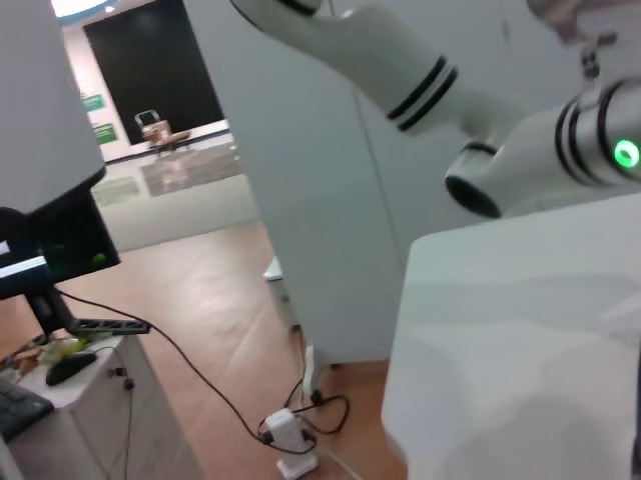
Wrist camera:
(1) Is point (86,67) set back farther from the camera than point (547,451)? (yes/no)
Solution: Yes.
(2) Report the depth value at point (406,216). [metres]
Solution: 1.6
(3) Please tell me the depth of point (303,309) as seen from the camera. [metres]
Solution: 1.9
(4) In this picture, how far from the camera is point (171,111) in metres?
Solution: 4.3
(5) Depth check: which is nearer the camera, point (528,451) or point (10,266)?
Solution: point (528,451)
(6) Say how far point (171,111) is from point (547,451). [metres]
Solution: 4.2
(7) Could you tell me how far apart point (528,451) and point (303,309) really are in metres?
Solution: 1.5
